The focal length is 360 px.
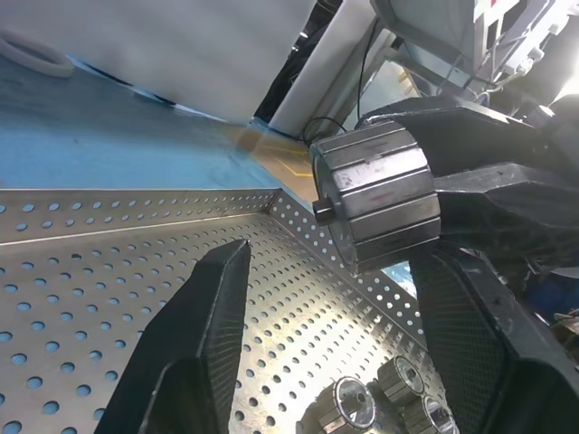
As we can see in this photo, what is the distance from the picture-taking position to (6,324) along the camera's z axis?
0.165 meters

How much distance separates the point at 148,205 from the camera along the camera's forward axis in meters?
0.282

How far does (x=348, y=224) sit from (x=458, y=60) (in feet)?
3.053

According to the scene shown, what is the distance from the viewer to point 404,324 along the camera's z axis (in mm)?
402

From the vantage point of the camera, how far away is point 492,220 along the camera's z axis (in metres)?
0.084

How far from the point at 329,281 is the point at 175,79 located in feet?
1.508

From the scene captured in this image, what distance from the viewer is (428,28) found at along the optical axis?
2.717 ft

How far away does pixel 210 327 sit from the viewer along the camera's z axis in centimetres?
6.6

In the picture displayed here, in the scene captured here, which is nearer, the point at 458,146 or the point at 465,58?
the point at 458,146

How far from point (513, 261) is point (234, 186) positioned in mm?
408

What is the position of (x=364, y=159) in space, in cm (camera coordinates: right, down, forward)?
(1.7, -1.3, 8.0)

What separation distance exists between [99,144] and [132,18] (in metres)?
0.266

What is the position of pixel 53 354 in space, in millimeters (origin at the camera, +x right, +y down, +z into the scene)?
(-112, 66, 166)

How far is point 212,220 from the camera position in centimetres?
37.2

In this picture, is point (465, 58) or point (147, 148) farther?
point (465, 58)

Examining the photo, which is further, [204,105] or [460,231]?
[204,105]

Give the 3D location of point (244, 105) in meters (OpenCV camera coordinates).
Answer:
(-0.100, -0.251, 0.791)

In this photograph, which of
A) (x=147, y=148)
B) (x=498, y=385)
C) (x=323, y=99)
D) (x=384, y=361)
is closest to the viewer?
(x=498, y=385)

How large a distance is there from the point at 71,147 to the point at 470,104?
0.345 m

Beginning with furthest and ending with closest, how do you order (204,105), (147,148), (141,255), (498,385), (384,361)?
(204,105), (147,148), (384,361), (141,255), (498,385)

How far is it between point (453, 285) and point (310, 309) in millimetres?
263

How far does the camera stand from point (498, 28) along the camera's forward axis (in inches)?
31.61

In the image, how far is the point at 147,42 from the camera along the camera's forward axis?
1.808ft
